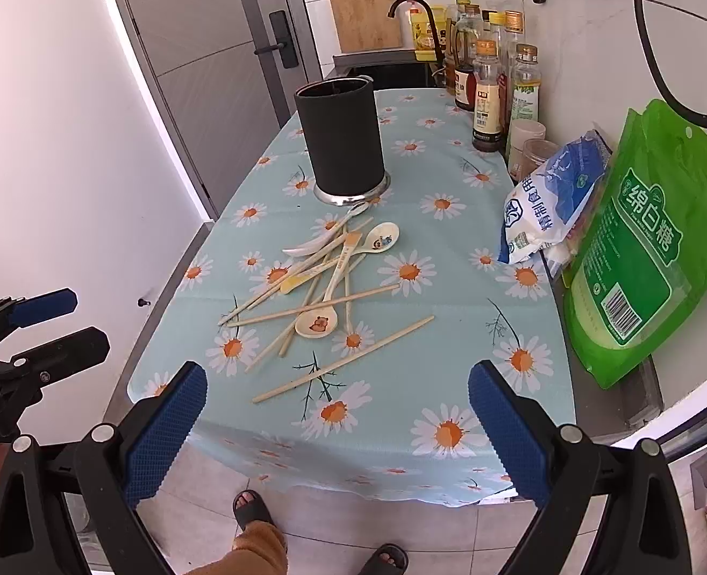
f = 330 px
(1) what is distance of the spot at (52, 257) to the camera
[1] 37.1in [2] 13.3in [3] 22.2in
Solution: [1] 37.1in
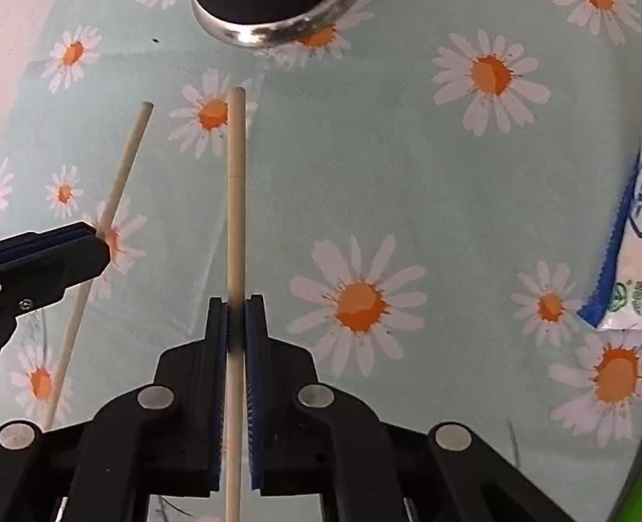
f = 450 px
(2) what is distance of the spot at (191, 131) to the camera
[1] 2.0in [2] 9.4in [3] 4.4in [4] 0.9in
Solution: [2] 9.4in
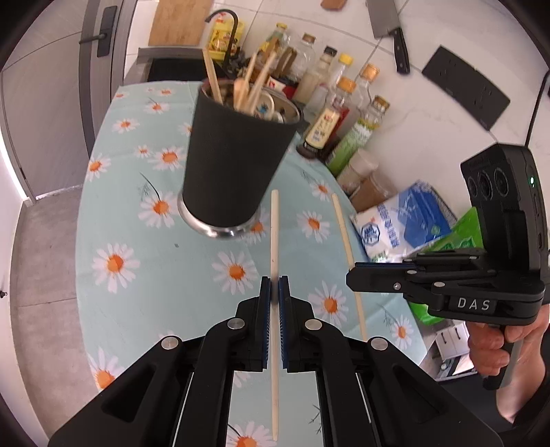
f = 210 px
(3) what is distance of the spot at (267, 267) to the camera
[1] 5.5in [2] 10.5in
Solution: [2] 10.5in
